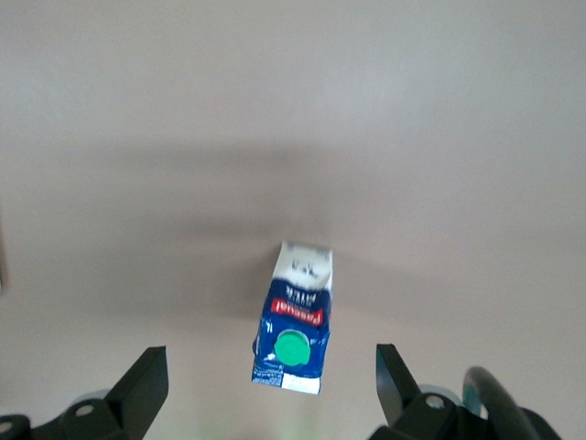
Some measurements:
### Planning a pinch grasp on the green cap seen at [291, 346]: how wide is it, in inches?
1.4 inches

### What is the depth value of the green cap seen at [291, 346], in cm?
34.5 centimeters

